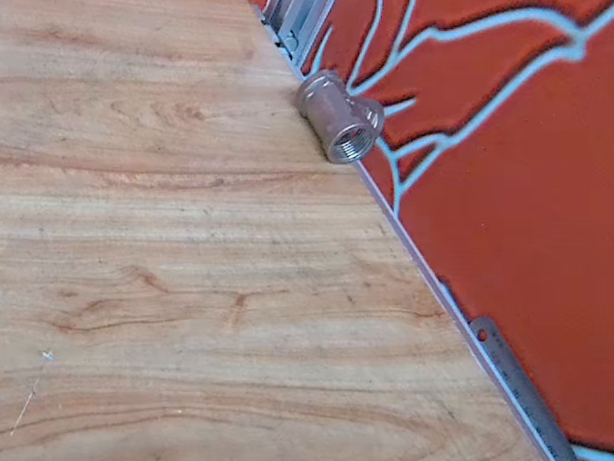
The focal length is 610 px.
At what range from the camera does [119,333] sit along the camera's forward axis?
0.726 ft

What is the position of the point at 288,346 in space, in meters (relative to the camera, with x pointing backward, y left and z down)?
(-0.259, 0.008, 0.044)

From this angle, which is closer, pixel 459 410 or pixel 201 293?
pixel 201 293

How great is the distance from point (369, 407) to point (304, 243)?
0.273 ft

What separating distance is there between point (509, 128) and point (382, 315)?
0.128 meters

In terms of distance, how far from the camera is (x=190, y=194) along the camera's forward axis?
298mm

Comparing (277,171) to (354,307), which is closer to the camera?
(354,307)

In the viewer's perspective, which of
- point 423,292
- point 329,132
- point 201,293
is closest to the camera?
point 201,293

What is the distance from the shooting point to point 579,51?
1.159 feet

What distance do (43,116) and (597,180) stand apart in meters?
0.256

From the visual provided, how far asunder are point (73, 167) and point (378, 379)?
0.517ft

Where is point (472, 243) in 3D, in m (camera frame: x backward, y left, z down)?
(-0.379, -0.080, 0.008)

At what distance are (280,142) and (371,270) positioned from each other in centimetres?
9.0

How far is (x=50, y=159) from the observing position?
0.268 m

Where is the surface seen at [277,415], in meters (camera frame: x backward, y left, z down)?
(-0.233, 0.011, 0.063)

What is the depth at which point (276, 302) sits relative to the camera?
0.274 metres

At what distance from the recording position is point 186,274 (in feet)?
0.851

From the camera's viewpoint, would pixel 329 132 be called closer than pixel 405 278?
No

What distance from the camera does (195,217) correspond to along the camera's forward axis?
288mm

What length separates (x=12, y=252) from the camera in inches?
8.71

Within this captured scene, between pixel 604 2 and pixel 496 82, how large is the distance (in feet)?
0.173

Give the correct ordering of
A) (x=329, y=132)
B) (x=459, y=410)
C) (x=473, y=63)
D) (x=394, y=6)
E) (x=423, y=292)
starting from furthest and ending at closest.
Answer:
1. (x=394, y=6)
2. (x=473, y=63)
3. (x=329, y=132)
4. (x=423, y=292)
5. (x=459, y=410)

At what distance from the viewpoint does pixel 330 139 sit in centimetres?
37.0
